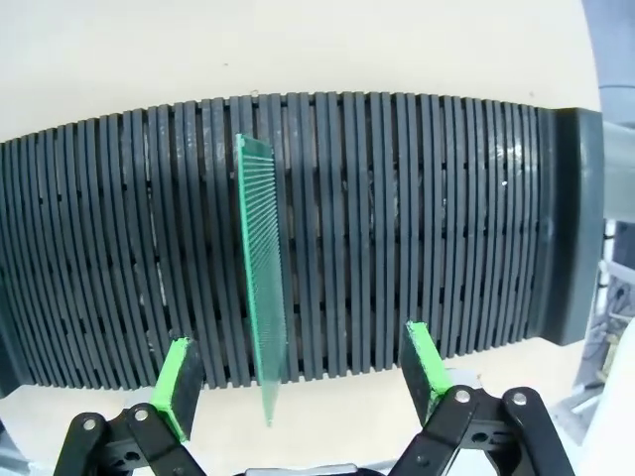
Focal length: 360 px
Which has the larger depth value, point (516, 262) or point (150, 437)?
Point (516, 262)
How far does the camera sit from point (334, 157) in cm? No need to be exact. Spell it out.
Twenty centimetres
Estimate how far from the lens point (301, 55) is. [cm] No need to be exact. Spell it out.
Twenty centimetres
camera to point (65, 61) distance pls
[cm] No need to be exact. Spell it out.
Eighteen centimetres
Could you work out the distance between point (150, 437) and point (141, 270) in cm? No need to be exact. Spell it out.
Fourteen centimetres
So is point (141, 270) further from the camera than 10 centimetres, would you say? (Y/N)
Y
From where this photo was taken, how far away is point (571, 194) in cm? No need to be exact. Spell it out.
Twenty-one centimetres
